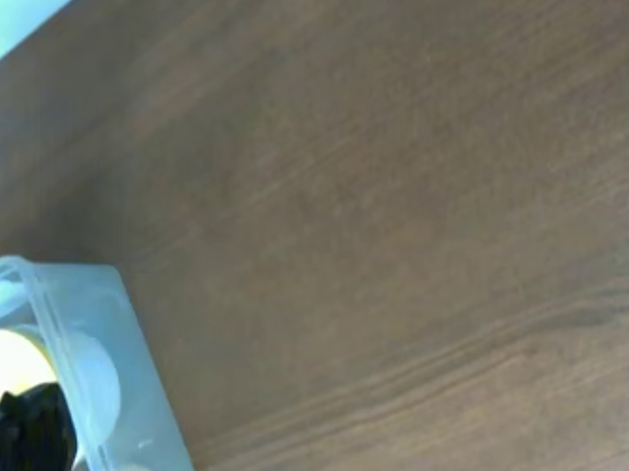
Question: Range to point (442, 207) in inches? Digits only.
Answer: 15.6

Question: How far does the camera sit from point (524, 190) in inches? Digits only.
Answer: 14.7

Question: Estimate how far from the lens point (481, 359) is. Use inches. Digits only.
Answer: 15.2

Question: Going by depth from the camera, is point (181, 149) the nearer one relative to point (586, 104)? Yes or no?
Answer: No.

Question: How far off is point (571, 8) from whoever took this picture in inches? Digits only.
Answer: 14.1

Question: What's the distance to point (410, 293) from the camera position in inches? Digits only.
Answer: 16.0

